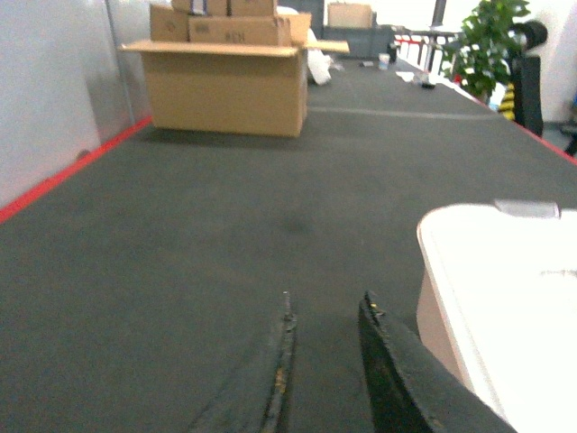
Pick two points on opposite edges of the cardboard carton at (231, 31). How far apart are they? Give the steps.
Real span: about 28.0 cm
Opposite edges: (189, 31), (289, 31)
Span in the image = 289 - 189 = 100 px
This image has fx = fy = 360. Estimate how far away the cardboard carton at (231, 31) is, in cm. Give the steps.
Distance = focal length * real span / span in the image = 360 * 28.0 / 100 = 100.8 cm
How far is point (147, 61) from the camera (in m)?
1.023
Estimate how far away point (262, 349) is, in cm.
7.7
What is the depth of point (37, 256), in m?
0.573
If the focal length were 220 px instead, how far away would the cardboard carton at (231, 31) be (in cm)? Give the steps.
Distance = focal length * real span / span in the image = 220 * 28.0 / 100 = 61.6 cm
